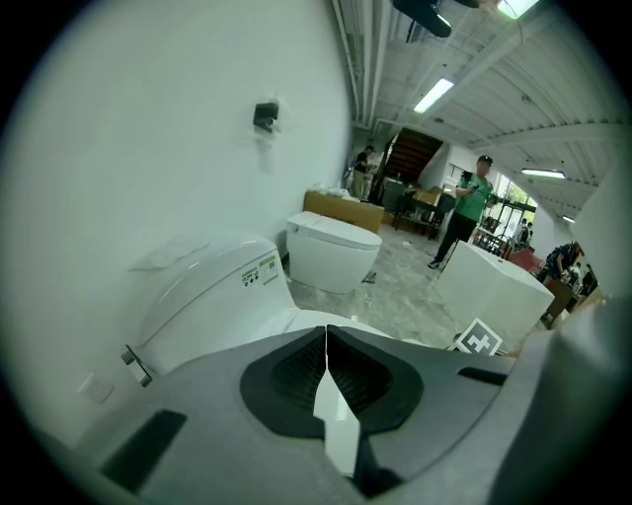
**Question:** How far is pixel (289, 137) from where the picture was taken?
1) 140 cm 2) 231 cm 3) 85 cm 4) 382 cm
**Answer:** 3

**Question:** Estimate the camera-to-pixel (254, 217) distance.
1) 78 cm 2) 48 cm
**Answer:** 1

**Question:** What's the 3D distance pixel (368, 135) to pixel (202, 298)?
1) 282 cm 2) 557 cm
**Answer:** 2

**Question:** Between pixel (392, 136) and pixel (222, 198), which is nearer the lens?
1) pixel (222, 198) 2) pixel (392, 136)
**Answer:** 1

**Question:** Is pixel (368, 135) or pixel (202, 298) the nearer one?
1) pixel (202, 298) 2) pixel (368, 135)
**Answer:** 1

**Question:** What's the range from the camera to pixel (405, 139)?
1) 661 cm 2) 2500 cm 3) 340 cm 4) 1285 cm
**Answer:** 3

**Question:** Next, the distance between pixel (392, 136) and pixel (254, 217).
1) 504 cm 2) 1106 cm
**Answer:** 1

